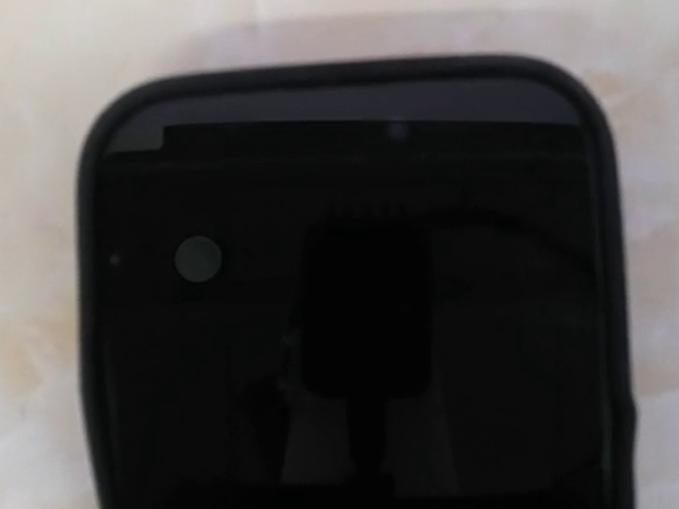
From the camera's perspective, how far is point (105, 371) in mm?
93

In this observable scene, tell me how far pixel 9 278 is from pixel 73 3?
0.154ft

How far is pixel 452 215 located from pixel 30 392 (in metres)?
0.072

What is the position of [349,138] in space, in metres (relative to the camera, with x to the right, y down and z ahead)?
(0.001, -0.015, 0.087)

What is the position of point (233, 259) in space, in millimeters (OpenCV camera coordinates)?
(-14, 1, 87)

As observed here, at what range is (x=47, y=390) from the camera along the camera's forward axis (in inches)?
4.01

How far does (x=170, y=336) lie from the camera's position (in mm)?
88

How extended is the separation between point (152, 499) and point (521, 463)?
52 millimetres

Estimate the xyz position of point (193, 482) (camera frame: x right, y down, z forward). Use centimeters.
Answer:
(-2.0, 3.2, 8.9)

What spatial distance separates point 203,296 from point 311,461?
1.04 inches

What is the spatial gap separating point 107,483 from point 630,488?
81mm

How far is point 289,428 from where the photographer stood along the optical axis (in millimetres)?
88

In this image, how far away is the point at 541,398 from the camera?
87 mm

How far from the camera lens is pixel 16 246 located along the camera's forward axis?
0.103 meters

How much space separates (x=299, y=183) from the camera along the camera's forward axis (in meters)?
0.087

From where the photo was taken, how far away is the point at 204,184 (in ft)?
0.286

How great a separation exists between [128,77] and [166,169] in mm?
26

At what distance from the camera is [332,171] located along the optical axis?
0.087 meters
